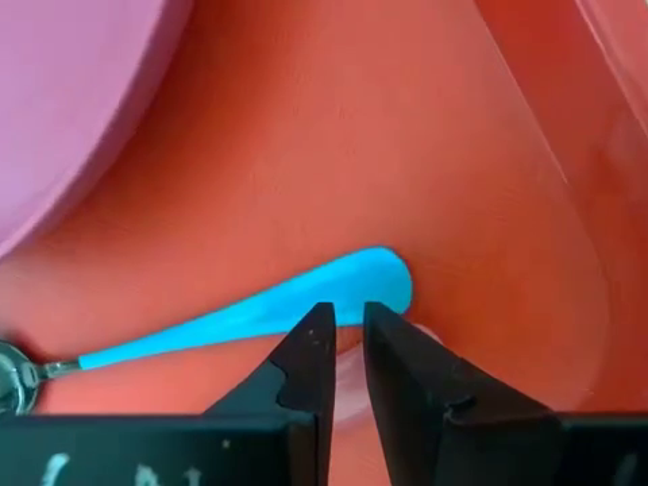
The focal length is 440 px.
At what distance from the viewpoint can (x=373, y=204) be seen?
0.121 metres

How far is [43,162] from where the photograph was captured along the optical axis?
141 mm

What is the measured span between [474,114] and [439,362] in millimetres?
69

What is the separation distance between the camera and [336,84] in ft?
0.401

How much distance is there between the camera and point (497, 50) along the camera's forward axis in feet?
0.358

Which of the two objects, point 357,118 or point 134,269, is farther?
point 134,269

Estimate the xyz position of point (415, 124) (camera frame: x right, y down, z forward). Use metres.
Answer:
(0.024, -0.031, 0.117)

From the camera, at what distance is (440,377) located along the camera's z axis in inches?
2.61

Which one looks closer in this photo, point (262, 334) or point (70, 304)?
point (262, 334)

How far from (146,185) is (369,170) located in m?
0.074

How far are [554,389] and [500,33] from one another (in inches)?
3.55

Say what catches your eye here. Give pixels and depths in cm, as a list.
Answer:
- blue-handled spoon [231, 317]: 13.4 cm

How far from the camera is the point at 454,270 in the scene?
117 millimetres

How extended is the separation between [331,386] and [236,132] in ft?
0.280

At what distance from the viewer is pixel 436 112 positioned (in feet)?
0.378

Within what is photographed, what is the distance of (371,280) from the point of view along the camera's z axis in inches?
4.78

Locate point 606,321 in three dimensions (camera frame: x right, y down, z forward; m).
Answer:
(0.068, 0.019, 0.106)

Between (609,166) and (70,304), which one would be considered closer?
(609,166)
